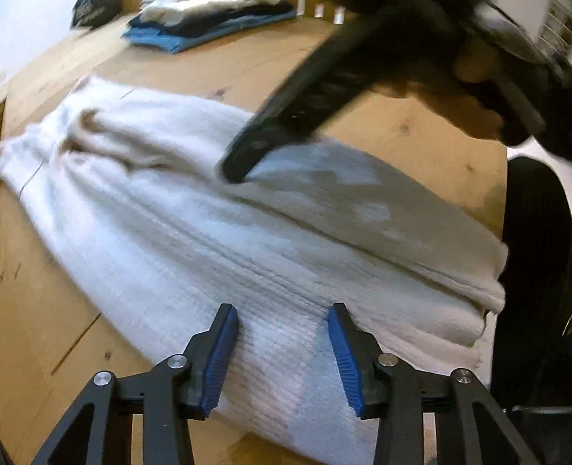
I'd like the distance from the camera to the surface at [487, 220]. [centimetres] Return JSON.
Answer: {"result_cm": 16.5}
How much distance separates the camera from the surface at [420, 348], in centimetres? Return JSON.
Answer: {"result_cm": 10.9}
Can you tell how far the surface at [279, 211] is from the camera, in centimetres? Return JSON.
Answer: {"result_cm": 14.2}
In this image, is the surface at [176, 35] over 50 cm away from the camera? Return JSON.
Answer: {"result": false}
